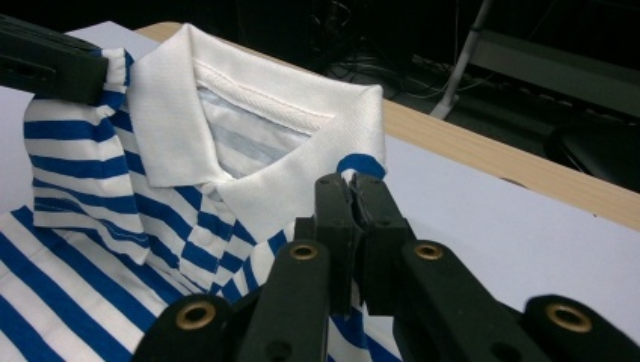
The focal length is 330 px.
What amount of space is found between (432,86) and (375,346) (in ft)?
5.705

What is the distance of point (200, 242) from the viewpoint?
17.5 centimetres

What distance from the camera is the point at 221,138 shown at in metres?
0.164

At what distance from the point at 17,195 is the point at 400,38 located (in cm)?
162.2

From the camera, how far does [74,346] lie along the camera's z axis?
0.163 meters

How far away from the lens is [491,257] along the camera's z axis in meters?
0.224

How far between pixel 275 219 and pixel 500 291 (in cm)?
16.0

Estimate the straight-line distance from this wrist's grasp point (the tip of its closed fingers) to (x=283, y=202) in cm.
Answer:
2.9

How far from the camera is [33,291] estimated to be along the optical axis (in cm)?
18.0

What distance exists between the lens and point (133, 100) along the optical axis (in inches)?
6.42

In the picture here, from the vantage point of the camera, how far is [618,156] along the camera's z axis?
2.317 ft

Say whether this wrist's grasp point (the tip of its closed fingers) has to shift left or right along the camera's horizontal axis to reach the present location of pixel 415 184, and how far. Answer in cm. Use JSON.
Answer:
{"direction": "right", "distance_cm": 7.1}

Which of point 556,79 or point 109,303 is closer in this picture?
point 109,303

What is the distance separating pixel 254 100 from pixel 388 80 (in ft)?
5.571

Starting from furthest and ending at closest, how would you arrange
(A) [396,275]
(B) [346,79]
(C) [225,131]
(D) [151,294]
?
1. (B) [346,79]
2. (D) [151,294]
3. (C) [225,131]
4. (A) [396,275]

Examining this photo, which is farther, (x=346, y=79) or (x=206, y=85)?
(x=346, y=79)

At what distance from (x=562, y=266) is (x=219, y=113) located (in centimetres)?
24.3

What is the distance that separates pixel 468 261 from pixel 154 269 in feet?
0.653

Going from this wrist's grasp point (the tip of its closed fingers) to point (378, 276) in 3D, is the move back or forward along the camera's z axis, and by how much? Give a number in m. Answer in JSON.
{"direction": "back", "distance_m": 0.035}

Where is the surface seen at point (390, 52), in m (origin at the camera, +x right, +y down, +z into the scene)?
(0.363, -0.659, 1.678)

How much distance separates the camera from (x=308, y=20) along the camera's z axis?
4.776 feet

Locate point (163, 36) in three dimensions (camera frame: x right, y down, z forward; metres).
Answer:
(-0.222, -0.205, 0.464)

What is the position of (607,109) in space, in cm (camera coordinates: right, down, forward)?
(142.1, -35.1, 160.6)

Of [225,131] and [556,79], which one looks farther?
[556,79]

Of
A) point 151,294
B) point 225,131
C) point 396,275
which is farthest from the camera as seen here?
point 151,294

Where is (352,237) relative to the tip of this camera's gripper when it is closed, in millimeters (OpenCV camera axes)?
(-1, 7, -36)

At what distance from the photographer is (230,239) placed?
0.519 feet
